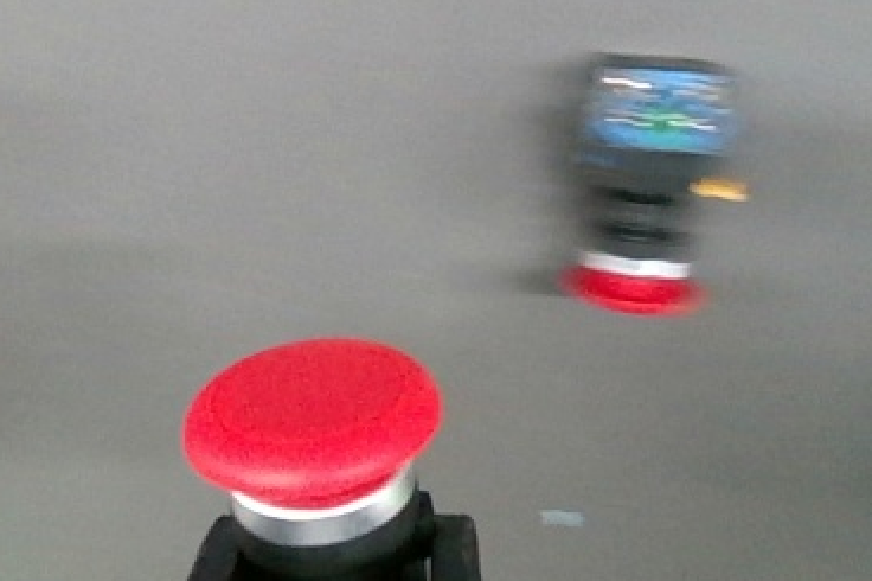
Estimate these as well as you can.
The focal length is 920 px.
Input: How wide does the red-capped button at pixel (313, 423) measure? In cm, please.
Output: ~4.1 cm
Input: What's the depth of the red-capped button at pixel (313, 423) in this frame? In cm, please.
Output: ~14.4 cm
